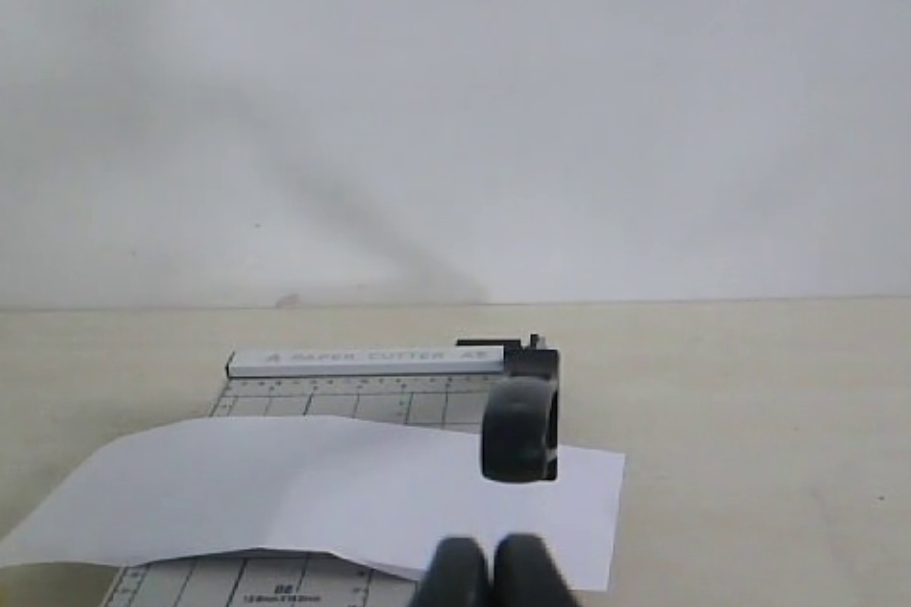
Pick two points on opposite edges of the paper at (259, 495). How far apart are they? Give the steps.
True size ≈ 28.0 cm
Edges: (59, 488), (618, 508)
Apparent size = sqrt((618 - 59)^2 + (508 - 488)^2) = 559 px
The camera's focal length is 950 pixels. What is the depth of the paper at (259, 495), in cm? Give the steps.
Distance from the camera = focal length * true size / apparent size = 950 * 28.0 / 559 = 47.6 cm
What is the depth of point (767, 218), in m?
0.66
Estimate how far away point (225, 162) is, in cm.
67.3
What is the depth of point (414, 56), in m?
0.62
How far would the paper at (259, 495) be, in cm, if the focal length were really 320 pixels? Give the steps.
Distance from the camera = focal length * true size / apparent size = 320 * 28.0 / 559 = 16.0 cm
